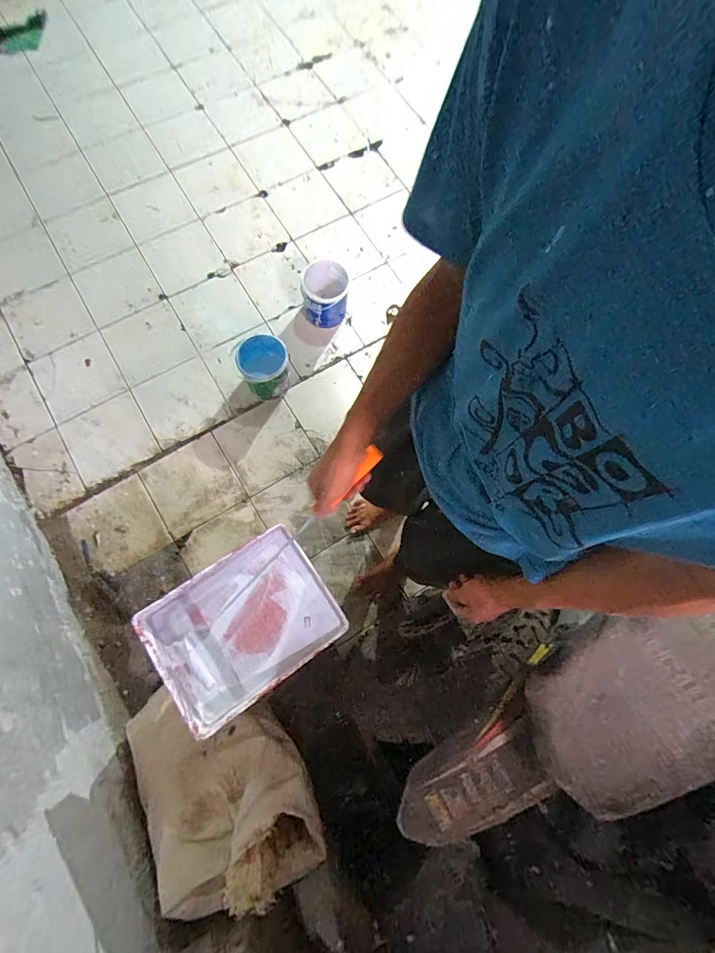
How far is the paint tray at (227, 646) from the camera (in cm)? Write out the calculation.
Endpoints: (162, 684), (321, 577)
Physical span ≈ 40.1 cm
Apparent span = √((321 − 162)² + (684 − 577)²) = 192 px
Focal length ≈ 400 px
Distance = focal length × physical span ÷ apparent span = 400 × 40.1 ÷ 192 = 83.5 cm
